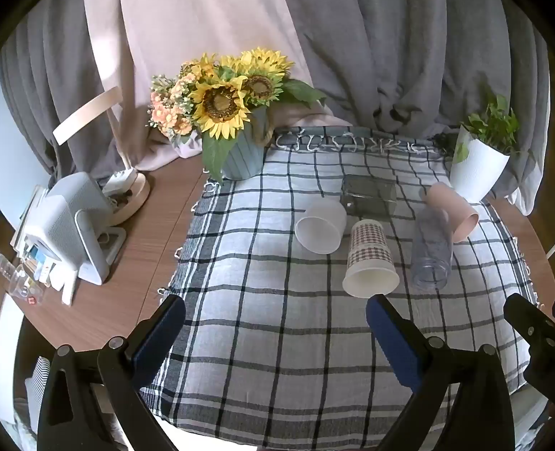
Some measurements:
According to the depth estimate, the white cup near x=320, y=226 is 29.9 cm from the camera.
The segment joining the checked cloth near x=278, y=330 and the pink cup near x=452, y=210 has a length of 34.7 cm.
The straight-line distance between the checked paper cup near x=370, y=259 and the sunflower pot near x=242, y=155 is 31.0 cm.
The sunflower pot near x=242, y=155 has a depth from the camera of 42.1 cm.
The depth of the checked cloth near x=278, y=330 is 26.2 cm.
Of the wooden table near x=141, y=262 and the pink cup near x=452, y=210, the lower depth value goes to the pink cup.
